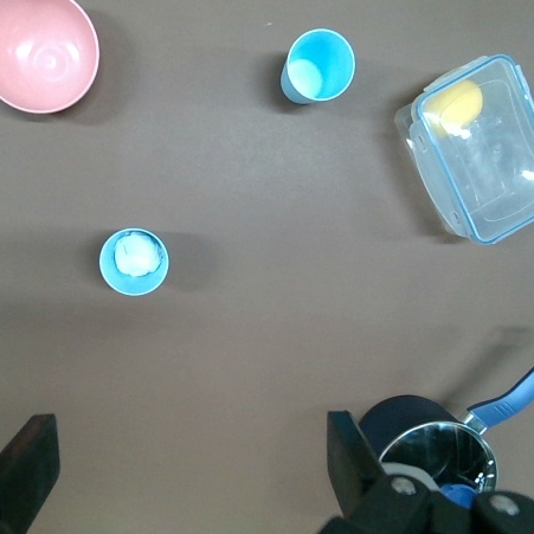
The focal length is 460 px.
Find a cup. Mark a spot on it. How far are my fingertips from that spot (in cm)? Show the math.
Where the fingertips would meet: pixel (194, 418), depth ≈ 16.4 cm
Cup: pixel (320, 65), depth ≈ 56.4 cm
Forward = object depth - fingertip depth = 56.4 - 16.4 = 40.0 cm
Right of the fingertips ≈ 12.9 cm
Down from the fingertips ≈ -29.0 cm
Total distance = sqrt(forward^2 + right^2 + down^2) = sqrt(40.0^2 + 12.9^2 + (-29.0)^2) = 51.1 cm
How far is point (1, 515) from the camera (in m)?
0.112
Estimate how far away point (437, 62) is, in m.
0.590
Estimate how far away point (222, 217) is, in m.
0.597
